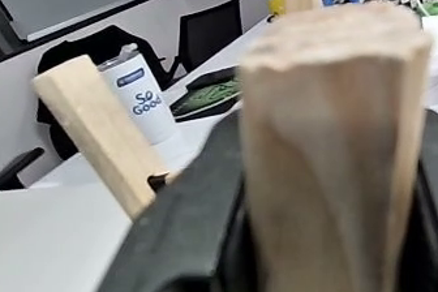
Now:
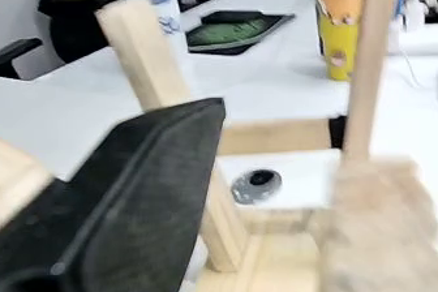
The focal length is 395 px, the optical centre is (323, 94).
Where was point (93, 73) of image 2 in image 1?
[85, 166]
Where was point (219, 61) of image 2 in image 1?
[207, 122]
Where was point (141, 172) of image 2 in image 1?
on the gripper
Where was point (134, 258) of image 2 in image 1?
on the gripper
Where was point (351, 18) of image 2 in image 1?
hidden
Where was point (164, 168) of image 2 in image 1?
on the gripper
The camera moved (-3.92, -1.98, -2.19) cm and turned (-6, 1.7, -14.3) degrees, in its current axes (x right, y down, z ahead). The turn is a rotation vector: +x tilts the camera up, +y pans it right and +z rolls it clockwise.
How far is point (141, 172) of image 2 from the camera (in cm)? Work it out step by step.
In image 1: it moves with the camera, so can't triangulate
Depth ≈ 6.3 cm
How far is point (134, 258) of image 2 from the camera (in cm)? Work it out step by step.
In image 1: it moves with the camera, so can't triangulate
Depth ≈ 6.2 cm
